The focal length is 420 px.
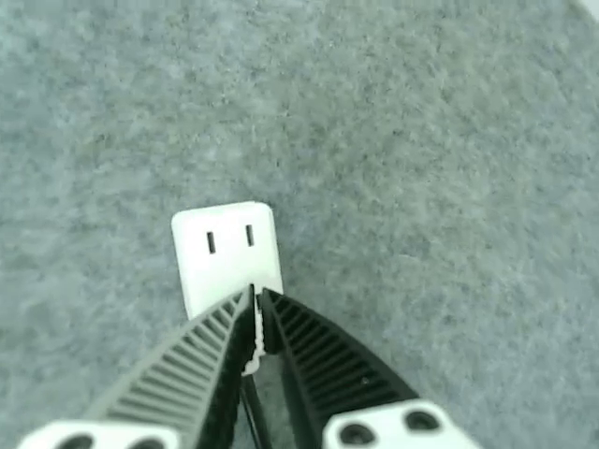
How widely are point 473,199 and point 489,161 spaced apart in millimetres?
22

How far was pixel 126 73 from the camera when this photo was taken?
0.146m

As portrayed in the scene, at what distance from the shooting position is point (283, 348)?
10.3 cm

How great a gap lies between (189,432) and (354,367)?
0.036m

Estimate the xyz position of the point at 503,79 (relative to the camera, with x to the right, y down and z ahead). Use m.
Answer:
(0.102, -0.073, 0.212)

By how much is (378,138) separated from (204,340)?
11.8 centimetres

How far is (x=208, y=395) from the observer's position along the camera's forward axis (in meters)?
0.084

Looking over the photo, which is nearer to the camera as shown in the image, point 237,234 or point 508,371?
point 237,234

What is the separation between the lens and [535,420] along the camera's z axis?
19.6 cm

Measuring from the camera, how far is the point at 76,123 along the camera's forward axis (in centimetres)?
13.9

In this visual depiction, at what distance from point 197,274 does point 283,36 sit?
101 mm

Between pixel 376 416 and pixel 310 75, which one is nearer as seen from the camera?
pixel 376 416

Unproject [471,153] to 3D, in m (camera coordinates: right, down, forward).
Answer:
(0.082, -0.034, 0.199)

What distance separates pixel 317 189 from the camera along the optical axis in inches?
6.63

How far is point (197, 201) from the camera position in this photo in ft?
0.495

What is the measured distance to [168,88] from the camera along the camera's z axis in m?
0.151

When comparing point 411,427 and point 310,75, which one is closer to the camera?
point 411,427

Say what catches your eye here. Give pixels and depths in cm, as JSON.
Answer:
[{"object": "socket", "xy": [227, 248], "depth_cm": 13.6}]
